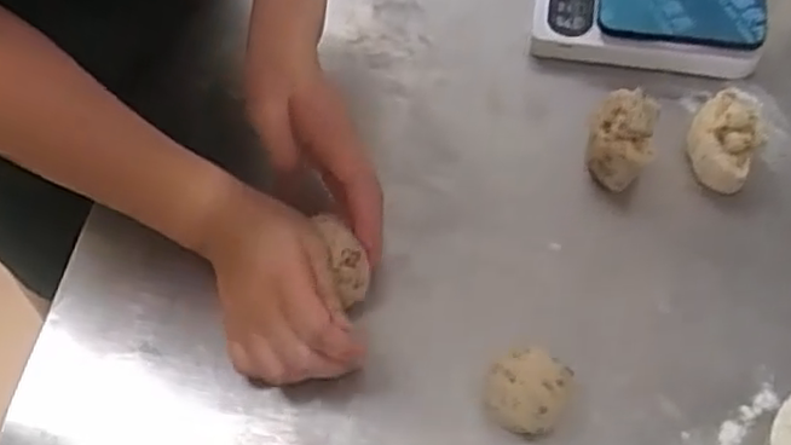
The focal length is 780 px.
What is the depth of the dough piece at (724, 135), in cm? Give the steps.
Edge pixels: (724, 88), (724, 195)
Physical size: about 7.6 cm
Size in pixels = 195 - 88 = 107 px
Depth = focal length * physical size / size in pixels = 780 * 7.6 / 107 = 55.4 cm
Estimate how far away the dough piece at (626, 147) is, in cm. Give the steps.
Edge pixels: (629, 89), (611, 194)
Physical size: about 7.6 cm
Size in pixels = sqrt((629 - 611)^2 + (194 - 89)^2) = 107 px
Depth = focal length * physical size / size in pixels = 780 * 7.6 / 107 = 55.4 cm
